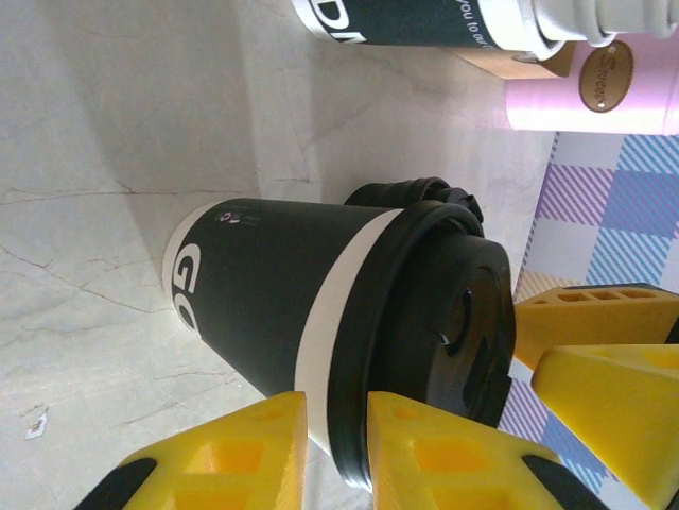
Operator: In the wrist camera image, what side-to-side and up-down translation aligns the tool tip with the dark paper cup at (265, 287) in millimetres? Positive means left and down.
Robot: +21, -10
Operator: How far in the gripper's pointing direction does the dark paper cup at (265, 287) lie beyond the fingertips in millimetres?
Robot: 38
